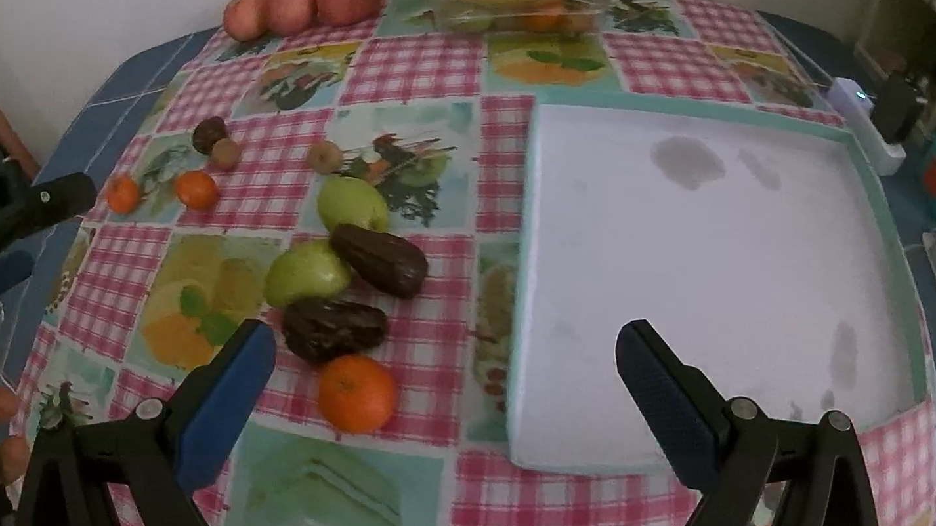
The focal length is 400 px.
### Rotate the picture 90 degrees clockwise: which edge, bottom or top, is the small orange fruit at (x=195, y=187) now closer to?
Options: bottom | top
top

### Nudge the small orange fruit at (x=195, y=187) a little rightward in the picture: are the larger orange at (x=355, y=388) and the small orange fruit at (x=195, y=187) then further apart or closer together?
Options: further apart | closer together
closer together

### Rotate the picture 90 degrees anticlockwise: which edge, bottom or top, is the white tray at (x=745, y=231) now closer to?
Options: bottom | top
top

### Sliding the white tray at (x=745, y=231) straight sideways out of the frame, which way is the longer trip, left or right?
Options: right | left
left

